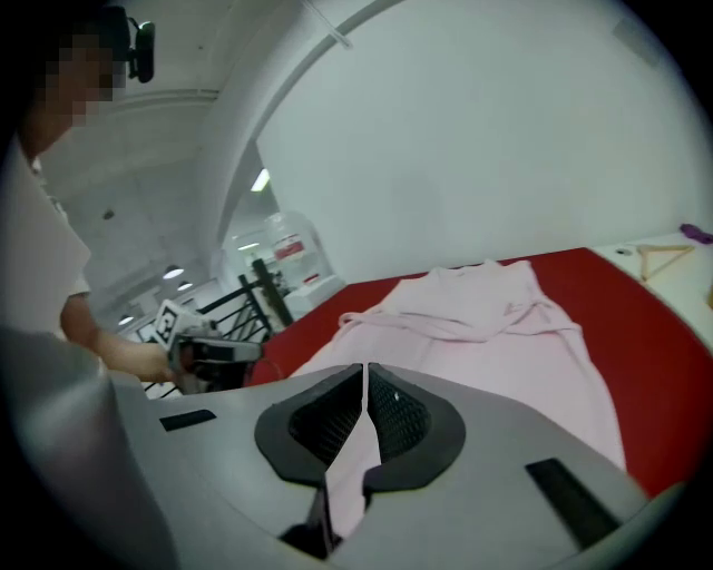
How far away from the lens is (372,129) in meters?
0.579

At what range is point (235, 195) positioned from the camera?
165.0cm

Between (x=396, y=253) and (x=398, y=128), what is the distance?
0.545 meters

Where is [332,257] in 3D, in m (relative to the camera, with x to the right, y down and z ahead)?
(-0.202, -0.155, 1.037)

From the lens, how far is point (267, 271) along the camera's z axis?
207.3 centimetres

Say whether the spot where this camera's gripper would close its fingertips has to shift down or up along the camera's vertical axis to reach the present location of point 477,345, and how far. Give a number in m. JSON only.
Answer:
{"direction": "down", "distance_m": 0.058}

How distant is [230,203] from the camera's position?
1738 millimetres

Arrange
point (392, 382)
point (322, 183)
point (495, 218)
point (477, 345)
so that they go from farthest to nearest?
point (322, 183)
point (495, 218)
point (477, 345)
point (392, 382)

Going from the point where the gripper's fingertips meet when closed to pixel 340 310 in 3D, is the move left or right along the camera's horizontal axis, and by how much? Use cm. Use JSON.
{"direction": "left", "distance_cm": 9.4}

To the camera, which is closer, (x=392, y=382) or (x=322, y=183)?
(x=392, y=382)

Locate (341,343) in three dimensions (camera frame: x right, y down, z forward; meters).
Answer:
(-0.061, 0.161, 0.424)

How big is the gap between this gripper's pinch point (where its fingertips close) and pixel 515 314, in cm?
34.3

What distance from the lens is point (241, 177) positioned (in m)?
1.387

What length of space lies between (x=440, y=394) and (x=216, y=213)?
121.87 inches

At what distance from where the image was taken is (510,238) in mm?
487

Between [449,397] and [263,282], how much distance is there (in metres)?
2.377

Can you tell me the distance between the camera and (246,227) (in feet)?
11.091

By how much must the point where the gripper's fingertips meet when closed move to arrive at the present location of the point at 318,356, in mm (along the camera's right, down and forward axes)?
(-113, 138, 296)

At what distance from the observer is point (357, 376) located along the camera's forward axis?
0.097 meters

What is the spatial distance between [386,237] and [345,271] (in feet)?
1.167

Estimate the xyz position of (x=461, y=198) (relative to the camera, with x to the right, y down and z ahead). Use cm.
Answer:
(35.9, -31.1, 53.5)

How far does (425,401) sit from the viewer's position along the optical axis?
6.2 cm

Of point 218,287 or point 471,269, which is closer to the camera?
point 471,269

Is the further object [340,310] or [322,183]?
[322,183]

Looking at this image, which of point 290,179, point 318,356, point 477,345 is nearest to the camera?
point 477,345

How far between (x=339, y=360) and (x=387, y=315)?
7.11 inches

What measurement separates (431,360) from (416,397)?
24.4 cm
